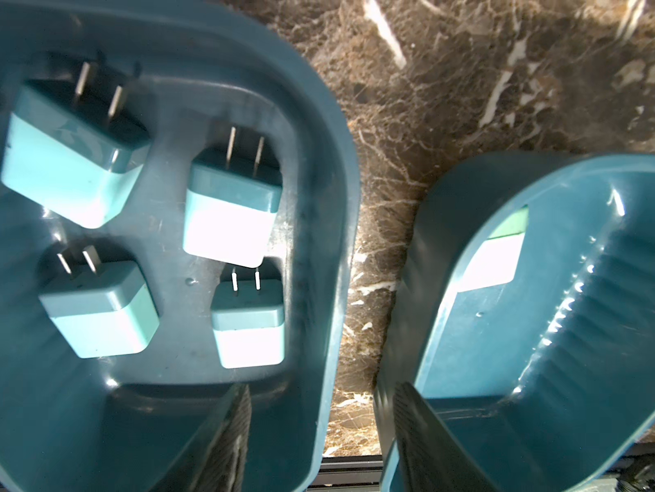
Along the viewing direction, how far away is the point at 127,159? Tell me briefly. I'd say 4.4 inches.
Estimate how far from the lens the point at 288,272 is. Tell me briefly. Close to 6.9 inches.
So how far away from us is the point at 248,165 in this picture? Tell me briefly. It's about 5.1 inches away.
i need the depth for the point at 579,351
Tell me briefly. That's 8.4 inches.
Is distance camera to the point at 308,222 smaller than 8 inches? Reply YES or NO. YES
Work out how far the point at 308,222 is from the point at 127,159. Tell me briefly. About 3.5 inches apart.
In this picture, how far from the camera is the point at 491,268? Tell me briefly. Somewhere near 6.0 inches.
